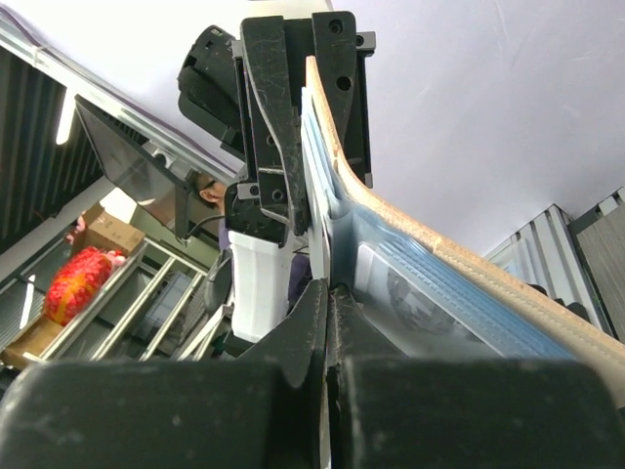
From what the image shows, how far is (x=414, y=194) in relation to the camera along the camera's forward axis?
2.341ft

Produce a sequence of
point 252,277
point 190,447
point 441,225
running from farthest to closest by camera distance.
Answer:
point 441,225 > point 252,277 > point 190,447

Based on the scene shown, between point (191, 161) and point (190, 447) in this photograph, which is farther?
point (191, 161)

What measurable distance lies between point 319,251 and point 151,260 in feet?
14.859

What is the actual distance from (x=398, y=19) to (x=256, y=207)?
36.9 centimetres

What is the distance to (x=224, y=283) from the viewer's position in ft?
2.211

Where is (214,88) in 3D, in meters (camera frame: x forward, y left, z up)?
(0.305, 0.069, 0.104)

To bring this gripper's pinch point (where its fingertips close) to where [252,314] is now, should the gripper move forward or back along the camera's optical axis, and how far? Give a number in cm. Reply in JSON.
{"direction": "forward", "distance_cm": 31.8}

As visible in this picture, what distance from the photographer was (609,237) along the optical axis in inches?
20.48

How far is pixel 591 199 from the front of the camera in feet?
2.100

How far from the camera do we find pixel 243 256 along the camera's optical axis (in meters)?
0.411

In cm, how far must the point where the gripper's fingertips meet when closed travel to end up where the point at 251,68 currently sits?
12.3

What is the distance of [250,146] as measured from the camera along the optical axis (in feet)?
0.856

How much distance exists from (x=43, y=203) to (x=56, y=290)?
1013mm

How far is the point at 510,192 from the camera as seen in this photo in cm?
66.9

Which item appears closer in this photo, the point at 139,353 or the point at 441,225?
the point at 441,225

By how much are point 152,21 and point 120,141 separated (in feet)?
0.607

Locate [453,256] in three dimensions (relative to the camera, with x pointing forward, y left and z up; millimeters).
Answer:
(102, -35, -5)

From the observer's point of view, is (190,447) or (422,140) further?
(422,140)

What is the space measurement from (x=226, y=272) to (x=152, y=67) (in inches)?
13.57

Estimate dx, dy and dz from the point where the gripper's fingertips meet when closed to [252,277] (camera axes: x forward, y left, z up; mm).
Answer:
(281, 65, -24)

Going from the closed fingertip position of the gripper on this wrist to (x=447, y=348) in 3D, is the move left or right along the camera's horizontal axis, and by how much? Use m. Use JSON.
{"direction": "right", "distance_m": 0.031}

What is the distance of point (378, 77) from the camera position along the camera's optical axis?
60.9cm

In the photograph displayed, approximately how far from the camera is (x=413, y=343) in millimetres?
119

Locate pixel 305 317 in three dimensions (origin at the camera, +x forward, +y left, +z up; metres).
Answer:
(0.106, 0.002, -0.021)

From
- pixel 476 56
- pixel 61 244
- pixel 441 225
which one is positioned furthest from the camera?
pixel 61 244
